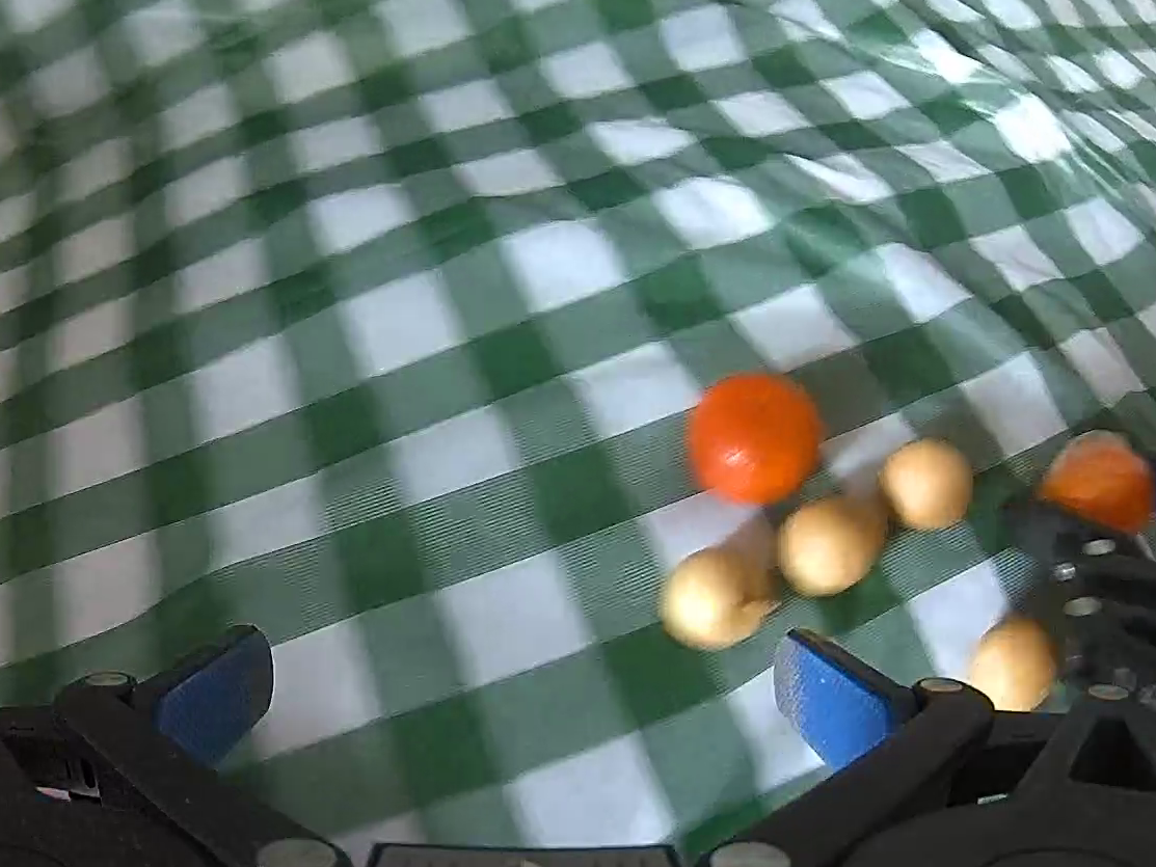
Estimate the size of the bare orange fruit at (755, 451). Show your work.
Actual size ≈ 3.6 cm
Edges: (755, 373), (755, 504)
Size in the image = 504 − 373 = 131 px
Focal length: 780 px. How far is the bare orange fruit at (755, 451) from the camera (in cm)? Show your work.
Depth = focal length × actual size / size in the image = 780 × 3.6 / 131 = 21.4 cm
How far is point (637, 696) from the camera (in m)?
0.189
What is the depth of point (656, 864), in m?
0.061
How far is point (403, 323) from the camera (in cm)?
25.8
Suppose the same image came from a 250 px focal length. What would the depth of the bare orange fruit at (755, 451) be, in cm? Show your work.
Depth = focal length × actual size / size in the image = 250 × 3.6 / 131 = 6.9 cm
